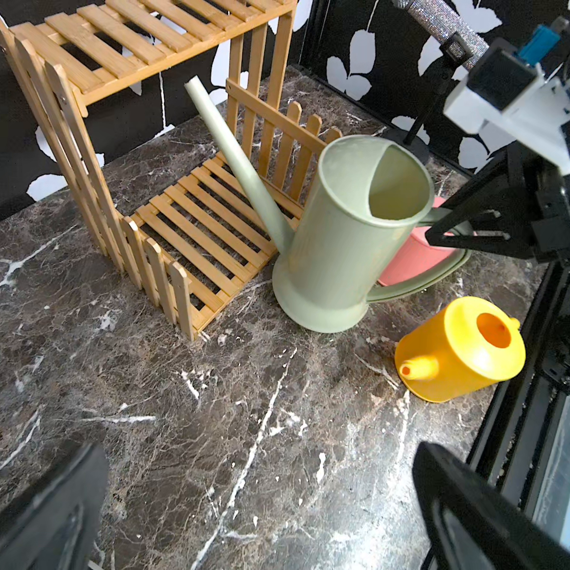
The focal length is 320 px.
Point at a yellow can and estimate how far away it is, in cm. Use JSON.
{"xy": [461, 353], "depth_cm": 35.1}
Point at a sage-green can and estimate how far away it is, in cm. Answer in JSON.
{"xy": [344, 247], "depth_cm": 31.9}
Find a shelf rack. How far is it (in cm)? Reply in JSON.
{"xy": [127, 44], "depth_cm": 27.7}
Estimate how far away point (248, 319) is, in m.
0.47
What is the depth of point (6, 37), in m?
0.25
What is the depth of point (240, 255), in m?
0.50
